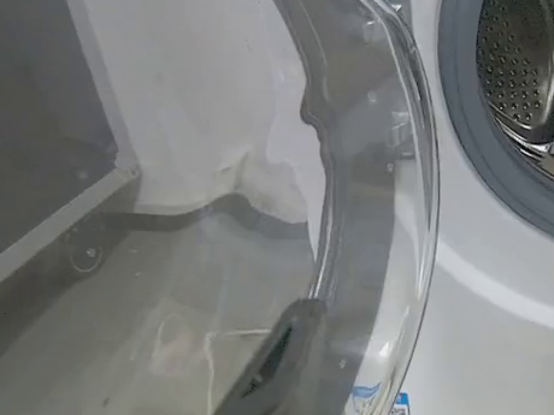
**how far away is the surface at (530, 289) from the camera in this shot
Use a full sentence.**
The picture puts the surface at (530, 289) at a depth of 50.7 cm.

**How far is the surface at (431, 18) from me, looking through this camera? Use a full sentence.**
The camera sees the surface at (431, 18) at a depth of 44.5 cm.

**From the camera, how far is the surface at (516, 237)? Tell me briefly.**
The depth of the surface at (516, 237) is 49.3 cm.

